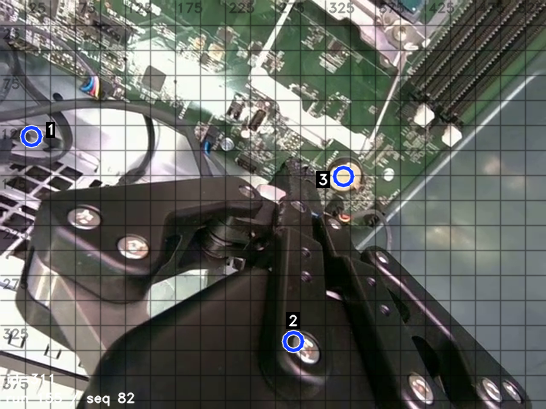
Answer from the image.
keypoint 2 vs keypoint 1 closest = keypoint 2
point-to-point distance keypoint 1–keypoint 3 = 20.3 cm
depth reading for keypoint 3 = 20.6 cm
